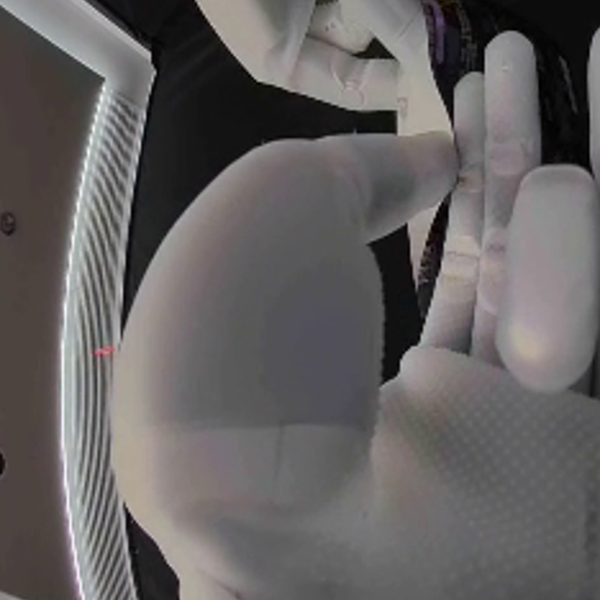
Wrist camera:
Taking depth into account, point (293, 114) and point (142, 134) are 89.1 cm apart.
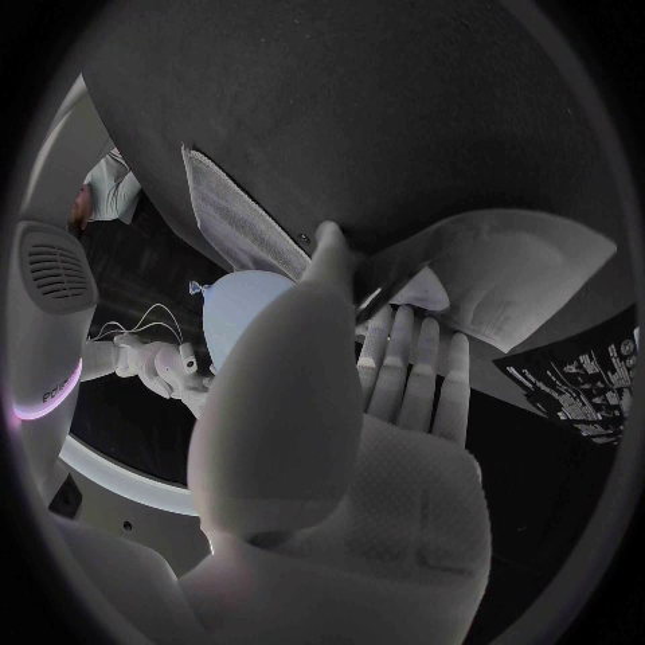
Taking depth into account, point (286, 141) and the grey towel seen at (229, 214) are 12.8 cm apart.
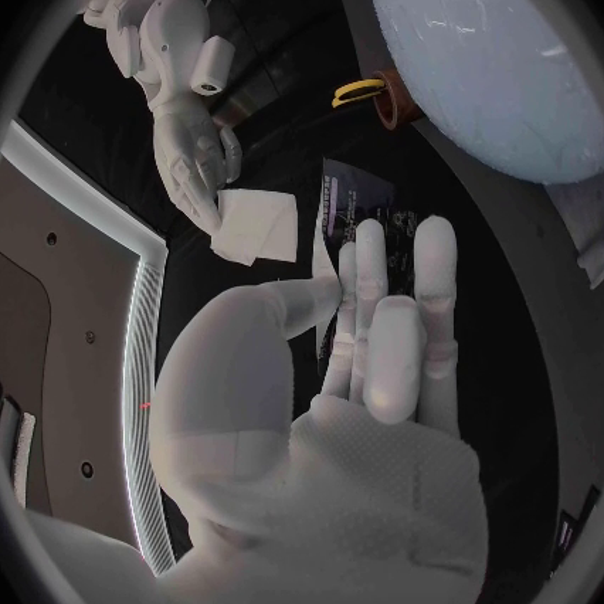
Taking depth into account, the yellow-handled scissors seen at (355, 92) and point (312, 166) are 67.2 cm apart.
